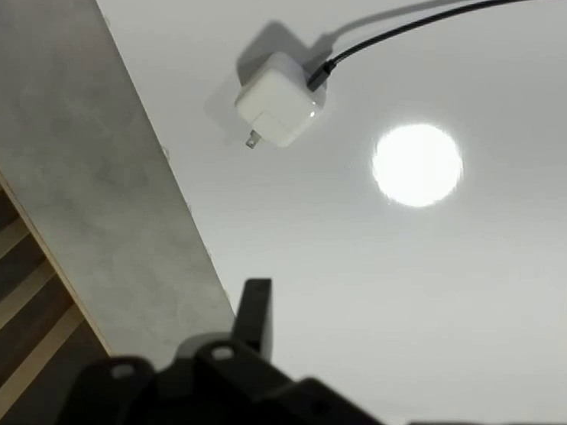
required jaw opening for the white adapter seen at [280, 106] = 0.046 metres
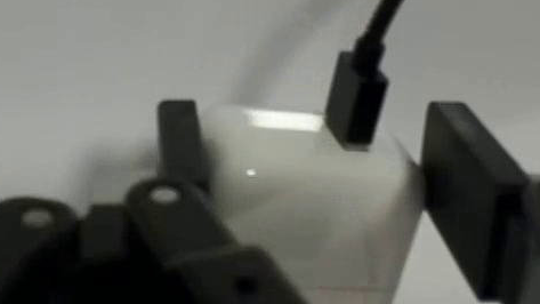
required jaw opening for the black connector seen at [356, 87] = 0.011 metres
